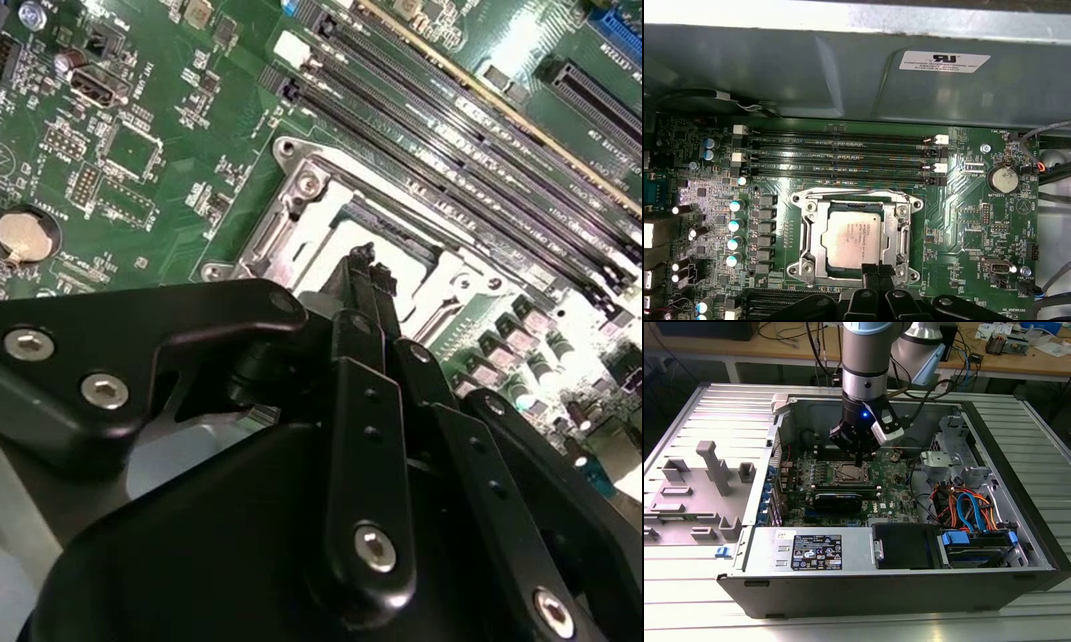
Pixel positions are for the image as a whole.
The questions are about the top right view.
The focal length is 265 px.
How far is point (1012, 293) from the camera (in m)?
0.205
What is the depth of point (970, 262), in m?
0.205
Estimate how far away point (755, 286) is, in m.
0.204
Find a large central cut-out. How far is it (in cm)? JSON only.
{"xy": [852, 240], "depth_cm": 19.7}
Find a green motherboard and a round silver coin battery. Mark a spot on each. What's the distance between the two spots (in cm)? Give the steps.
Green motherboard: pixel (964, 227), depth ~ 20.6 cm
Round silver coin battery: pixel (1004, 178), depth ~ 20.1 cm
Offset across the image ~ 4.8 cm
Depth offset = 20.6 - 20.1 = 0.5 cm
Distance = sqrt(offset across the image**2 + depth offset**2) = sqrt(4.8**2 + 0.5**2) = 4.8 cm
